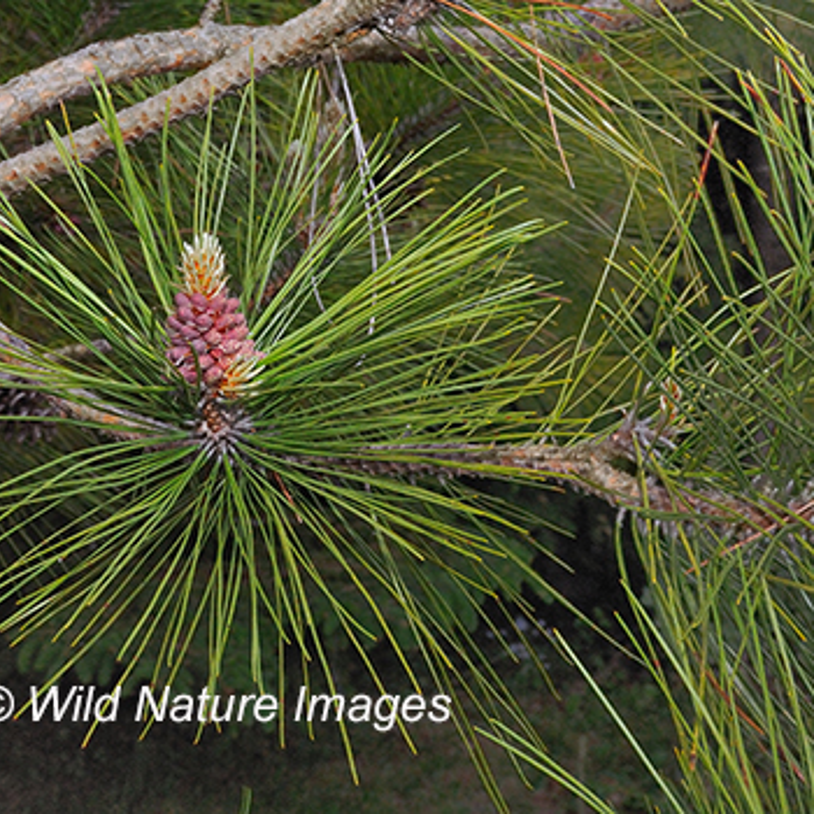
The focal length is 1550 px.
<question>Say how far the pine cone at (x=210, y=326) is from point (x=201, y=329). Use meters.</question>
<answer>Close to 0.004 meters.</answer>
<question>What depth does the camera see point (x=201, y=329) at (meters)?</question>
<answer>Close to 0.666 meters.</answer>
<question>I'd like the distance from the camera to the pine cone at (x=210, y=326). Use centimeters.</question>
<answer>It's roughly 66.7 centimeters from the lens.</answer>
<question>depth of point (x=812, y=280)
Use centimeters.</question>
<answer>It's 61.3 centimeters away.</answer>
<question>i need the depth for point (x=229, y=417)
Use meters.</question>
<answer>Maybe 0.705 meters.</answer>
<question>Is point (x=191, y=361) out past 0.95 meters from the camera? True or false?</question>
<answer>false</answer>
